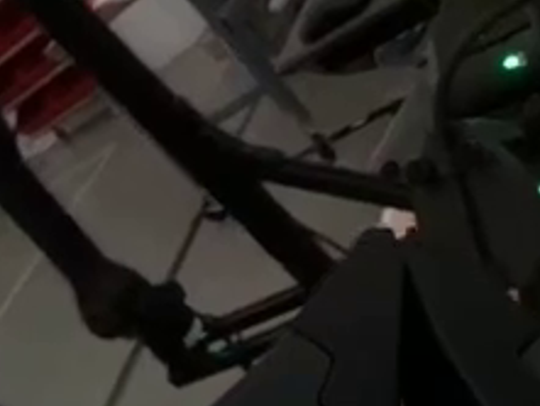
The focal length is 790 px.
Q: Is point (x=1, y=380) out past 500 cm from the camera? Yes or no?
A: No
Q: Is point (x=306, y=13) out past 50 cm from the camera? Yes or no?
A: Yes
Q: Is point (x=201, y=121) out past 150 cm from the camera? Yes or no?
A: No
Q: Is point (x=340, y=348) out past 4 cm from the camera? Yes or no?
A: Yes
